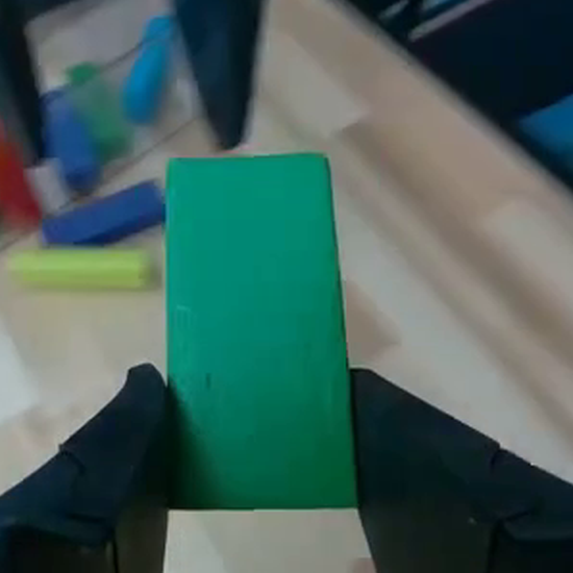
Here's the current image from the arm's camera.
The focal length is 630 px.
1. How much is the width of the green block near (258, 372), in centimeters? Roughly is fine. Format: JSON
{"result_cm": 3}
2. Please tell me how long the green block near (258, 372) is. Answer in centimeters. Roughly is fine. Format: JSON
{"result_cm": 6}
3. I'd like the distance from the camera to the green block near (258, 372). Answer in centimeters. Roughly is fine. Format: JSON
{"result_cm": 10}
